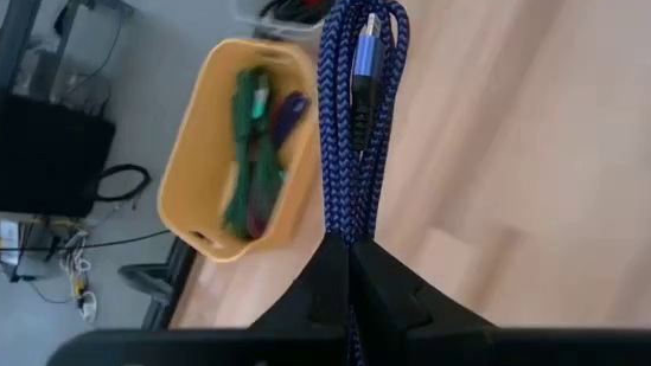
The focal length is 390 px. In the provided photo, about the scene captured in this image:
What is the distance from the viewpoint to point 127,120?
6.962 feet

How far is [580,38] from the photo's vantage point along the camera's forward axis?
304mm

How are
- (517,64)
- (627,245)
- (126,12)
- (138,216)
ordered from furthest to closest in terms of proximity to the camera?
(126,12) → (138,216) → (517,64) → (627,245)

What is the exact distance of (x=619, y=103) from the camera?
284 mm

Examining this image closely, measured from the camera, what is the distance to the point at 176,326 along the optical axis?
474 mm

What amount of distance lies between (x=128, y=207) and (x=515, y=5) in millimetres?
2057

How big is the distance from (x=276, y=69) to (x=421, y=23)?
153 millimetres

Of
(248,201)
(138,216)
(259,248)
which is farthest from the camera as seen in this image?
(138,216)

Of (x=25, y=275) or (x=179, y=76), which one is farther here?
(x=25, y=275)

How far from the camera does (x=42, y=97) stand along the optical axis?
2.371 metres

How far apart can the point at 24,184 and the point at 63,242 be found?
0.461 meters

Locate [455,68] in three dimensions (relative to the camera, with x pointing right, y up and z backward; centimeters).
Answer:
(11.8, 10.4, -35.1)

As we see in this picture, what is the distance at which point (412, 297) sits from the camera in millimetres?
69

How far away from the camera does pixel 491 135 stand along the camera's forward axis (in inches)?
12.81

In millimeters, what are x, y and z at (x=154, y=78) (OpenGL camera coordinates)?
(-933, 569, -2064)

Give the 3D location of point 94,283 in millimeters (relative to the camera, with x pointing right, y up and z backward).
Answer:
(-1255, -546, -2021)

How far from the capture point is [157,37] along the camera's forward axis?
2.122 m

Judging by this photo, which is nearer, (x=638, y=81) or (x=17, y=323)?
(x=638, y=81)

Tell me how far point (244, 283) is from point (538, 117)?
333mm

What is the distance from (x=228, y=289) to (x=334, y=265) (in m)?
0.391

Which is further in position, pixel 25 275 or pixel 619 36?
pixel 25 275

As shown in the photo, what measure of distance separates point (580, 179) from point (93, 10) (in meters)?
3.103

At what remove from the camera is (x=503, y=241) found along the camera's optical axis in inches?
12.08
